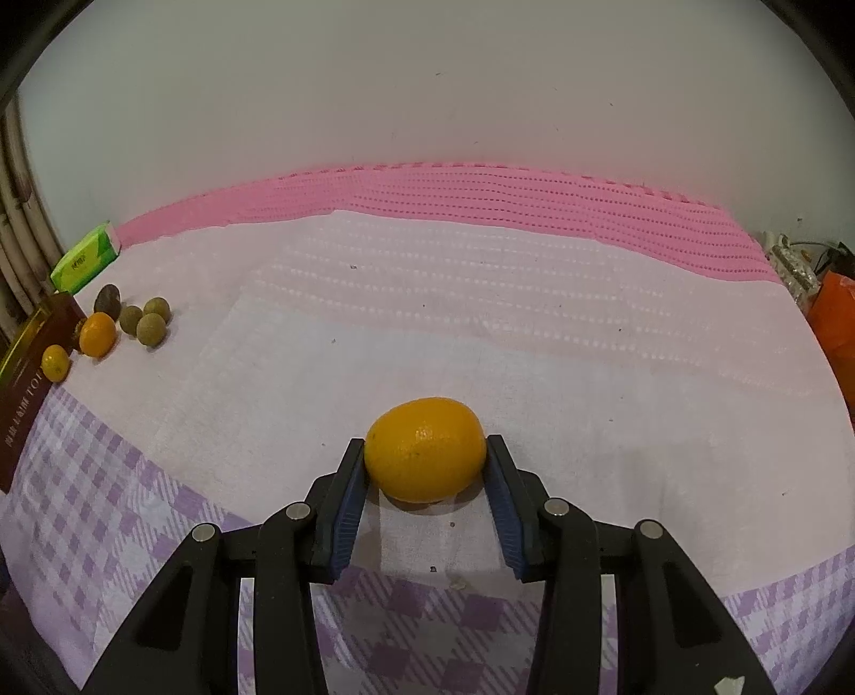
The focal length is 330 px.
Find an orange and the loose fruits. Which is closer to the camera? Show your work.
Orange: pixel (426, 449), depth ≈ 9.8 cm
Loose fruits: pixel (145, 321), depth ≈ 16.7 cm
Comparison: 9.8 < 16.7
Answer: orange
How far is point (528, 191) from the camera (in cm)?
28.5
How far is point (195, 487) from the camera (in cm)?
11.3
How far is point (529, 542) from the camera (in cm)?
6.7
